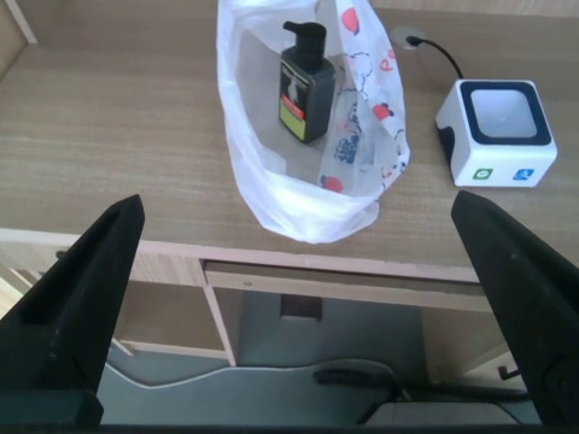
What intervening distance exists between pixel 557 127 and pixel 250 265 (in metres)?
0.440

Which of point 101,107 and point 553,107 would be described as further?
point 553,107

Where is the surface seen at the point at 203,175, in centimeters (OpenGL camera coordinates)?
(-10.0, 4.8, -45.9)

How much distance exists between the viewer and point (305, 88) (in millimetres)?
429

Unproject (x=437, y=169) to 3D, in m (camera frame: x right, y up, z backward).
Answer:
(0.176, 0.057, -0.490)

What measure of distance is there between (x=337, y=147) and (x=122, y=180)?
0.256 metres

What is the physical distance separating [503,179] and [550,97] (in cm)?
20.9

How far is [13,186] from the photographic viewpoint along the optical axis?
0.433 metres

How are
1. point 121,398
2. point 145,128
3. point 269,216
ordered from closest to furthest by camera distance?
point 269,216 < point 145,128 < point 121,398

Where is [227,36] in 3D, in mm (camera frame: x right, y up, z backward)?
(-68, 197, -433)

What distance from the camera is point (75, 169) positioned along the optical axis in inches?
17.78

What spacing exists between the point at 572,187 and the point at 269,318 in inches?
30.93

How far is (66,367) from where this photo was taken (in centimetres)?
7.8

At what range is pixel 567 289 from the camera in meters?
0.094

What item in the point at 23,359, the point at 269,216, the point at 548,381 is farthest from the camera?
the point at 269,216

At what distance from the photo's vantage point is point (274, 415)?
962mm

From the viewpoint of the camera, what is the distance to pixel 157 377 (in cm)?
98.9

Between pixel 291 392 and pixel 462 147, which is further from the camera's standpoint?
pixel 291 392

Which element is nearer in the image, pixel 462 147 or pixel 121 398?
pixel 462 147

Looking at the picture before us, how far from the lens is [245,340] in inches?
41.65

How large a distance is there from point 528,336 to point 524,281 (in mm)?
13

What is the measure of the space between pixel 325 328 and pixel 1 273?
0.774 m

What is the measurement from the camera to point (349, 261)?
16.35 inches
